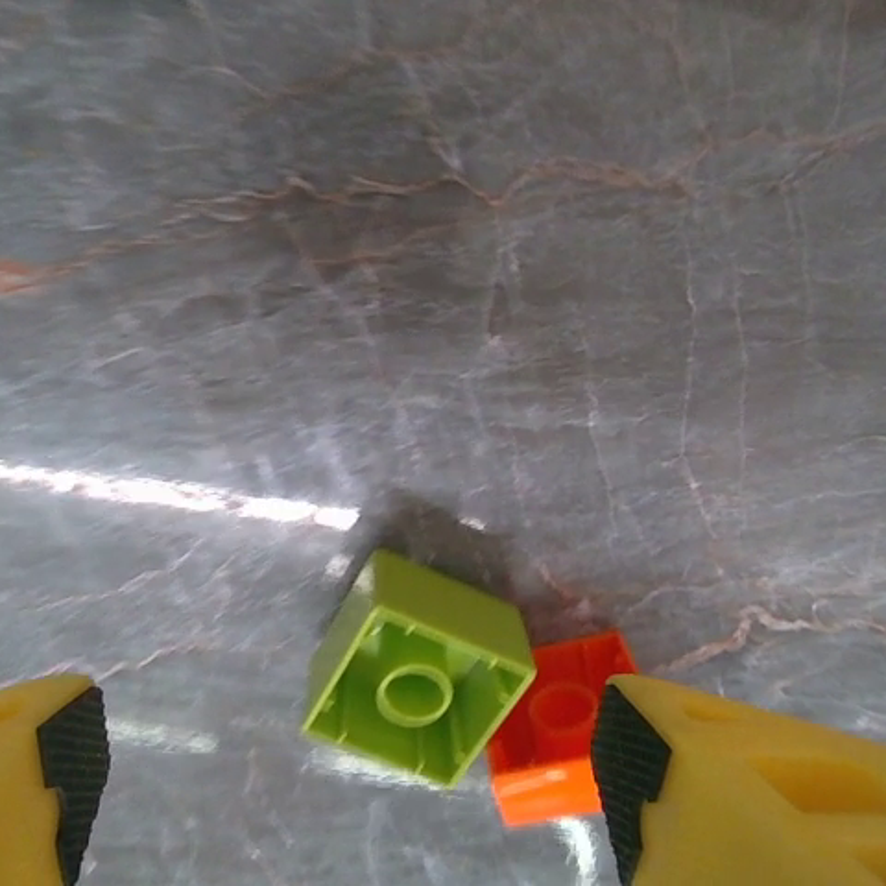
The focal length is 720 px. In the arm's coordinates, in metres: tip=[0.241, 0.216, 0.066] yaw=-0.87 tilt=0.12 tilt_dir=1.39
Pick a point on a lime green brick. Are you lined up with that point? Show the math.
Lime green brick: pixel (419, 669)
Spot straight below the gripper: (366, 541)
Error right in the image ~ 0.011 m
Error up in the image ~ -0.017 m
Image right, in the arm's axes = (cos(yaw), sin(yaw)) = (cos(-0.87), sin(-0.87)) = (0.645, -0.764)
Image up, in the arm's axes = (-sin(yaw), cos(yaw)) = (0.764, 0.645)
Move = error right * image right + error up * image up = 0.011 * (0.645, -0.764) + (-0.017) * (0.764, 0.645) = (-0.006, -0.019) m
Target = tip + move = (0.241, 0.216) + (-0.006, -0.019) = (0.235, 0.197) m
Distance to move = sqrt((-0.006)**2 + (-0.019)**2) = 0.01992 m
Lined up (within 0.02 m)? 0.01992 < 0.02, so yes
